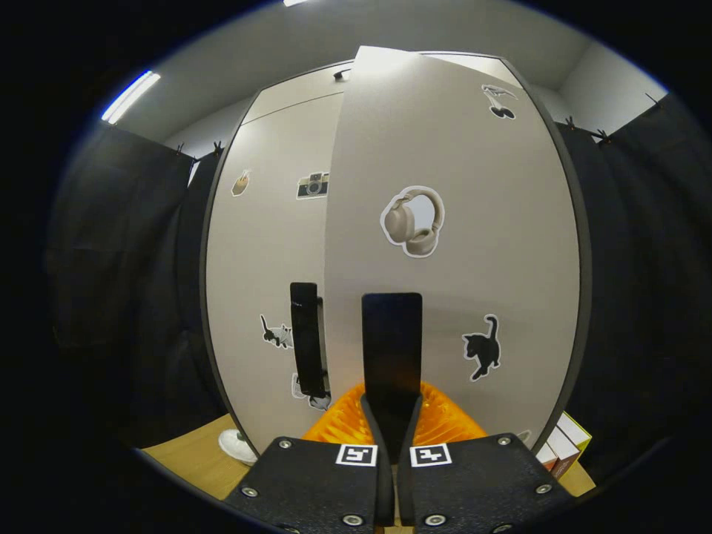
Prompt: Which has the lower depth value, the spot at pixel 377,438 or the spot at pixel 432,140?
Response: spot at pixel 377,438

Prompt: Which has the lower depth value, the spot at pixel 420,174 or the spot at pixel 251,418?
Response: spot at pixel 420,174

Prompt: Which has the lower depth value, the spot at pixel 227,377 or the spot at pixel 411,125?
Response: spot at pixel 411,125

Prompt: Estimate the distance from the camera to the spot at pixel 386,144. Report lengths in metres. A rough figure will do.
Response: 0.21

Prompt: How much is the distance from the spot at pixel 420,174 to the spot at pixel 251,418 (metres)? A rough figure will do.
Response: 0.50

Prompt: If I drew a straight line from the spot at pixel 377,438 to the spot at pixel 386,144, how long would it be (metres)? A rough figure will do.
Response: 0.26

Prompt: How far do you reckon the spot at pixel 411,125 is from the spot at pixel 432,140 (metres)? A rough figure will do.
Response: 0.03

